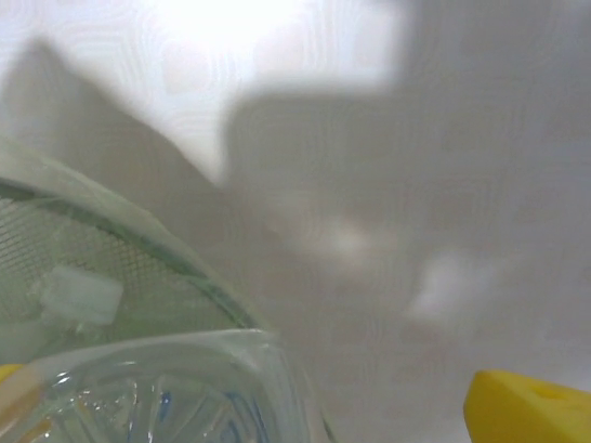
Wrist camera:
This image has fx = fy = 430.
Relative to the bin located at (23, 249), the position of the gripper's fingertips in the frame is lower.
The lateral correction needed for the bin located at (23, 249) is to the left.
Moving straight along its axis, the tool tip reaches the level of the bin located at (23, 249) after 8.4 centimetres.
